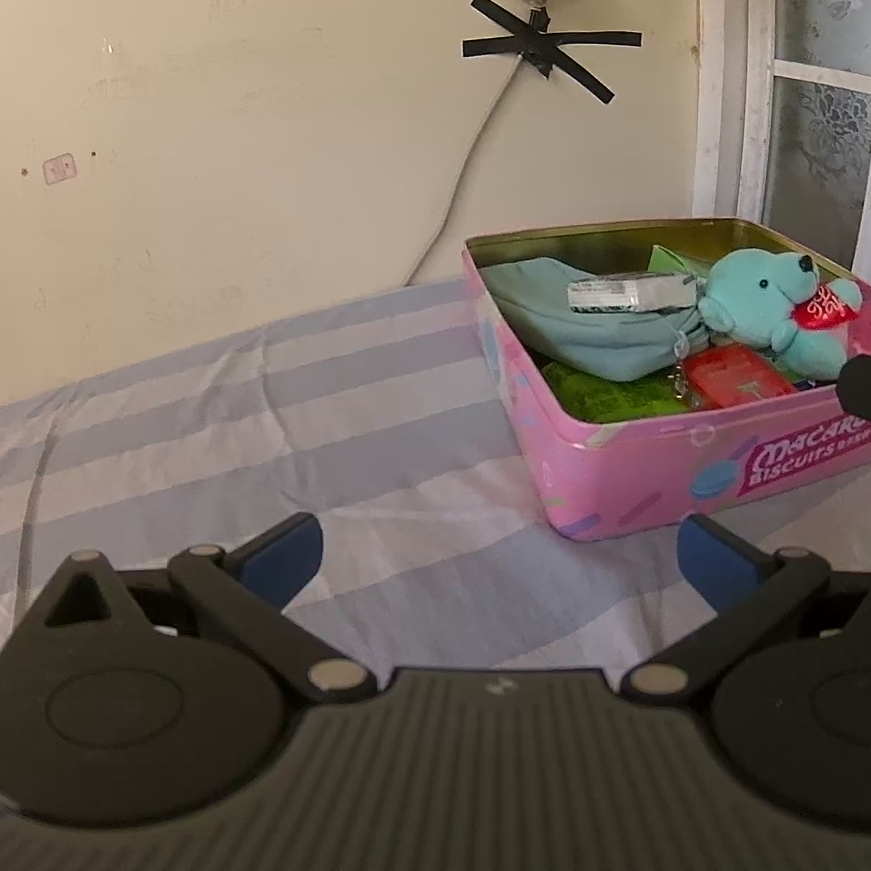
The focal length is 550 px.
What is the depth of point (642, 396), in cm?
29.1
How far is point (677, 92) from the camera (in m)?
0.542
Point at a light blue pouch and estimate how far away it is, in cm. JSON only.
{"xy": [585, 338], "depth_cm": 29.3}
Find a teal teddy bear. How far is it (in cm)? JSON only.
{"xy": [774, 301], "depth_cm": 27.6}
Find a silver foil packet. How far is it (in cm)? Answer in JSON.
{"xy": [628, 292], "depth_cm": 28.5}
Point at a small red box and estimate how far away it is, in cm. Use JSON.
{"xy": [728, 375], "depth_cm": 27.9}
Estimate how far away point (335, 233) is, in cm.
47.2
